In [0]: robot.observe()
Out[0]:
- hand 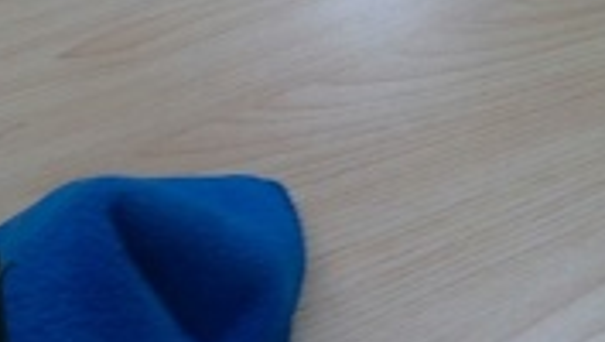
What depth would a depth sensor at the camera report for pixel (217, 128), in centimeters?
23.3cm
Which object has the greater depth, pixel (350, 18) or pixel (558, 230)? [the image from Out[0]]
pixel (350, 18)
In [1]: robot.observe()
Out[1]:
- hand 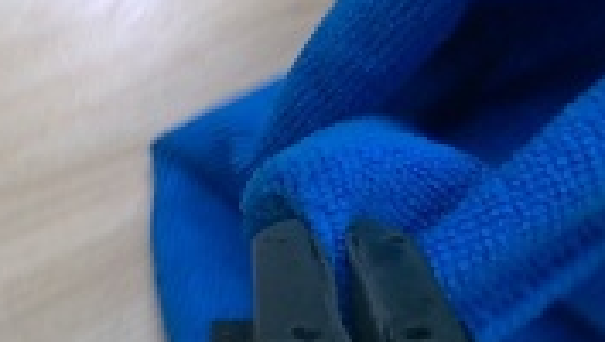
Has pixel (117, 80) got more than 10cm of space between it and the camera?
yes
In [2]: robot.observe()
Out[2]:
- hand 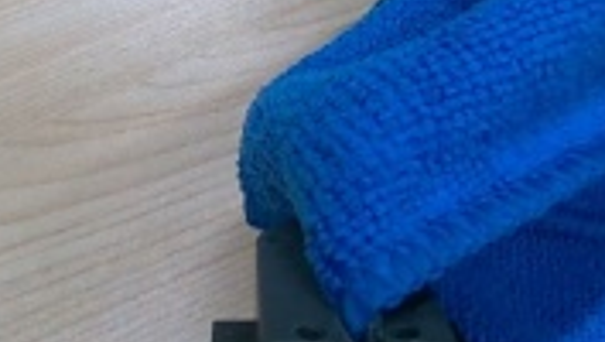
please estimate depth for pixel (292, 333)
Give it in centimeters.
8.1cm
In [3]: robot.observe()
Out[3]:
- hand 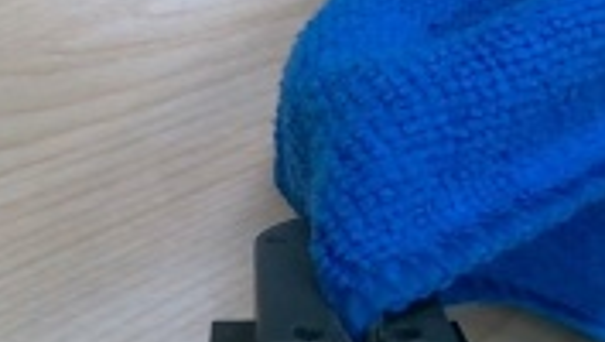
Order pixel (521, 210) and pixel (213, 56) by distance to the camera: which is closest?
pixel (521, 210)
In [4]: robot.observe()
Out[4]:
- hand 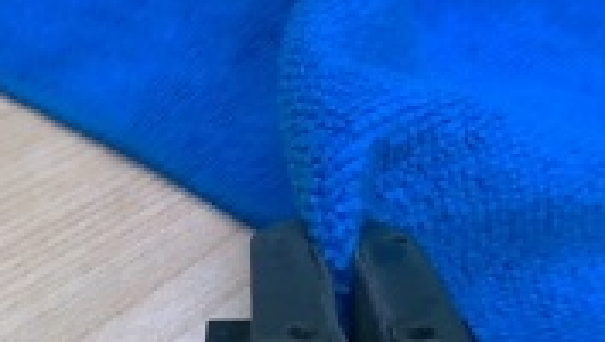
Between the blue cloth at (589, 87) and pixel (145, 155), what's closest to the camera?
pixel (145, 155)
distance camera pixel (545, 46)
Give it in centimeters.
19.5cm
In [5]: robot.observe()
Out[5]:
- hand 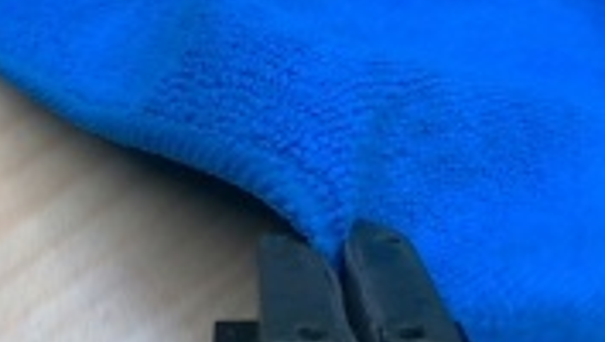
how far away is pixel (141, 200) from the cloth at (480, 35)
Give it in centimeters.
9.9cm
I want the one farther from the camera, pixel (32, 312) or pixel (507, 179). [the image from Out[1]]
pixel (32, 312)
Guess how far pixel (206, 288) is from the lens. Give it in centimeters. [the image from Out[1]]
18.6cm
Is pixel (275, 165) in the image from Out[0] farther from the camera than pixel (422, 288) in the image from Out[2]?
yes
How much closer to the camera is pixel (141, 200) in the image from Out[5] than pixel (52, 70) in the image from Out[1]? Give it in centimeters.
7.7cm
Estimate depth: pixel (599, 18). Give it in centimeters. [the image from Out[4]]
20.4cm
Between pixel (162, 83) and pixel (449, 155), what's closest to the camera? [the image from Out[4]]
pixel (449, 155)
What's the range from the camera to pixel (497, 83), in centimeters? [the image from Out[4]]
18.3cm
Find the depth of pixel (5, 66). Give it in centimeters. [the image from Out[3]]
15.5cm
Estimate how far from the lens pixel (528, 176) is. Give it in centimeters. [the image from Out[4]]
12.6cm
